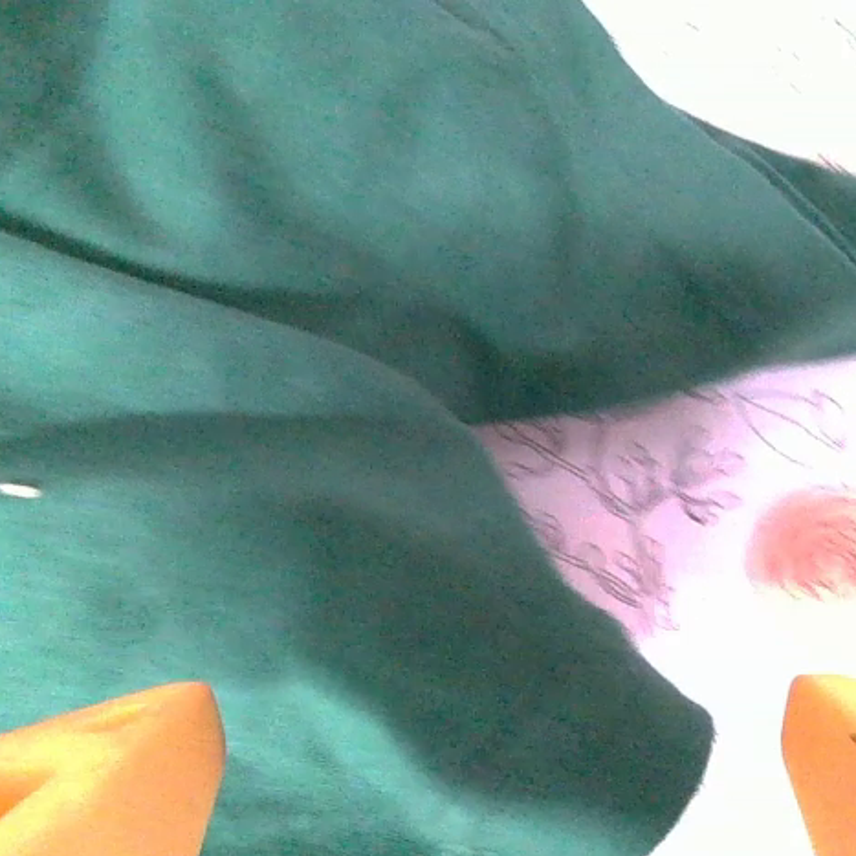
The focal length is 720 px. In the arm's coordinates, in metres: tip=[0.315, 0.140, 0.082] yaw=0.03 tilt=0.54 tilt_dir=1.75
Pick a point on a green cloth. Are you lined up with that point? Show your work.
Green cloth: at (235, 252)
Where the gripper would land: (528, 626)
Error right in the image ≈ -0.049 m
Error up in the image ≈ 0.073 m
Image right, in the arm's axes = (cos(yaw), sin(yaw)) = (cos(0.03), sin(0.03)) = (1.000, 0.030)
Image up, in the arm's axes = (-sin(yaw), cos(yaw)) = (-0.030, 1.000)
Move = error right × image right + error up × image up = -0.049 × (1.000, 0.030) + 0.073 × (-0.030, 1.000) = (-0.051, 0.072) m
Goal = tip + move = (0.315, 0.140) + (-0.051, 0.072) = (0.264, 0.212) m
Distance to move = √((-0.051)² + 0.072²) = 0.088 m
Lined up (within 0.02 m)? 0.088 ≥ 0.02, so no
